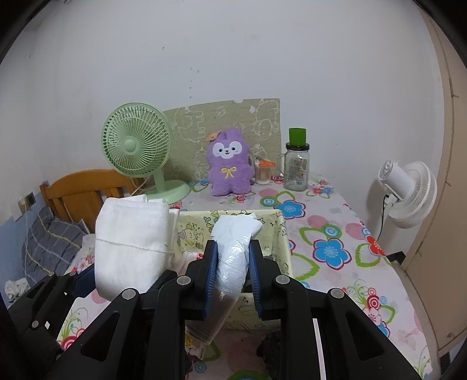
Horizontal centring requires the white cloth at (135, 234) to move toward the right.
The side of the image the green lid must move toward to reach the yellow cartoon-print fabric box at (195, 226) is the left.
direction to move the purple plush to reach the white cloth at (135, 234), left or right: left
The answer for where the purple plush is vertically in the image relative to the white cloth at (135, 234) is up.
Judged by distance to the camera, the white cloth at (135, 234) versus the green lid is closer.
